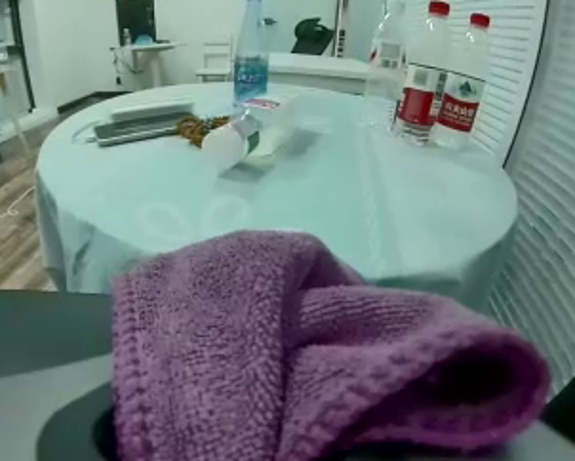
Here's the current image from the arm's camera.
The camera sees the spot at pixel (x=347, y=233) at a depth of 0.238 m.
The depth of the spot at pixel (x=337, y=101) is 0.676 m.
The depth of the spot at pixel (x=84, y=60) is 3.013 m.
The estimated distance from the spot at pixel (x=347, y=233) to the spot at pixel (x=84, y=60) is 4.675 m.
